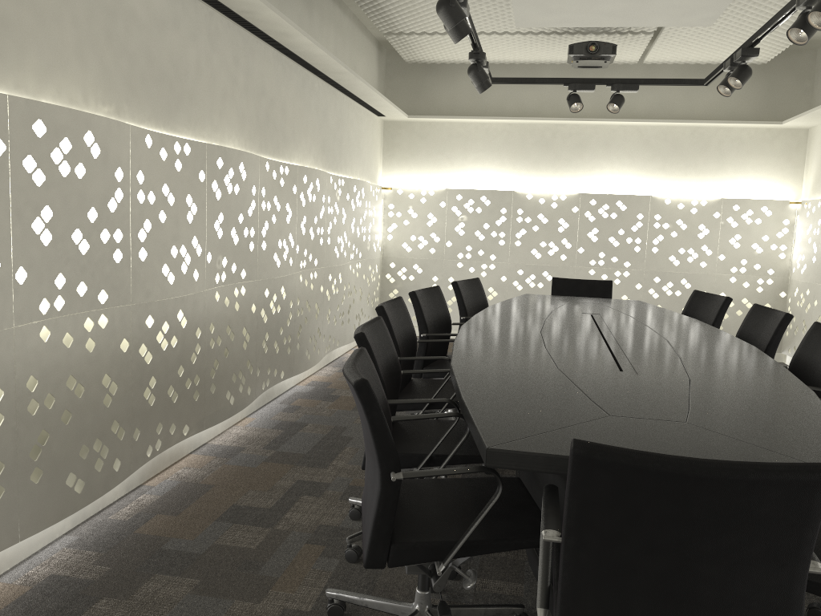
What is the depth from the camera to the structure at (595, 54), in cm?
505.1
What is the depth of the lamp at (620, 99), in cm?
474.8
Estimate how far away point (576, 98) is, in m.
4.726
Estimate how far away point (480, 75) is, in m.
4.207
